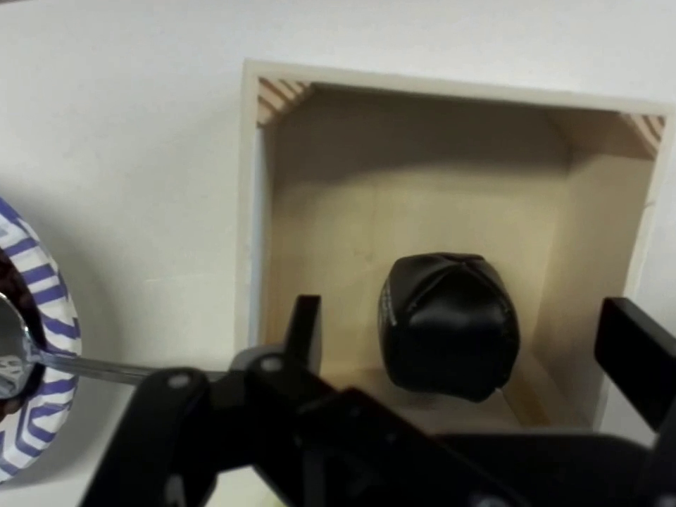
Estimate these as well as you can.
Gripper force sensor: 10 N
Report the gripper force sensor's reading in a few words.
10 N
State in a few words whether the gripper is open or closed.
It is open.
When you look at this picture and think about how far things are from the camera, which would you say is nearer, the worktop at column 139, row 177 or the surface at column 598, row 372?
The surface at column 598, row 372.
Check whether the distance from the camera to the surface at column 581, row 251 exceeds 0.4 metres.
No.
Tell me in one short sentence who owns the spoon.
The photo can't show who owns the spoon.
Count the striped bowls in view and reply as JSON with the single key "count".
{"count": 1}
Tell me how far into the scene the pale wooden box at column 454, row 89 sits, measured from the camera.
0.160 metres.
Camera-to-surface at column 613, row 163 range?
0.183 metres.
